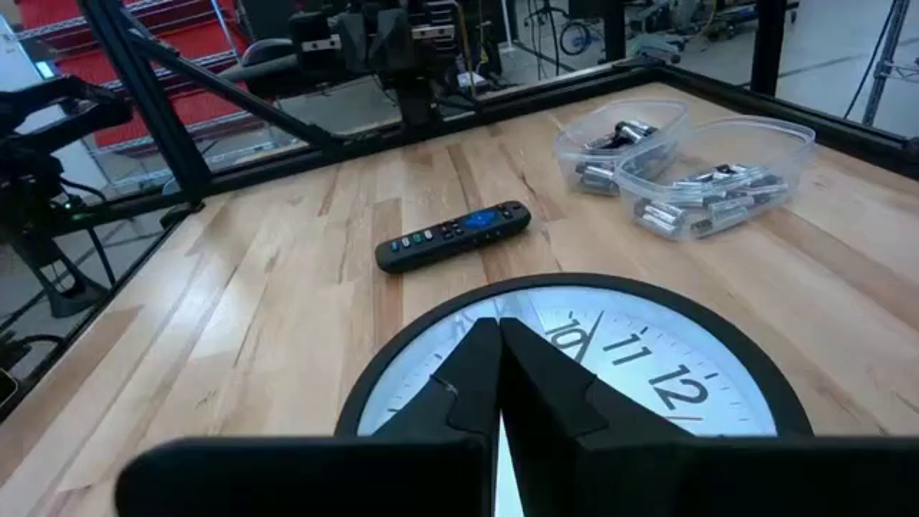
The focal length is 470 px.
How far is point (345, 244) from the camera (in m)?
0.473
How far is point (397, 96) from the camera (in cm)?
69.4
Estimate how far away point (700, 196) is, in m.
0.369
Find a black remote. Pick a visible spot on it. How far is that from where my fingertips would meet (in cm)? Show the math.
Where the fingertips would meet: at (501, 337), depth ≈ 10.9 cm
Black remote: at (480, 229), depth ≈ 40.2 cm
Forward = object depth - fingertip depth = 40.2 - 10.9 = 29.3 cm
Right of the fingertips ≈ 1.0 cm
Down from the fingertips ≈ -4.4 cm
Total distance = √(forward² + right² + down²) = √(29.3² + 1.0² + (-4.4)²) = 29.6 cm
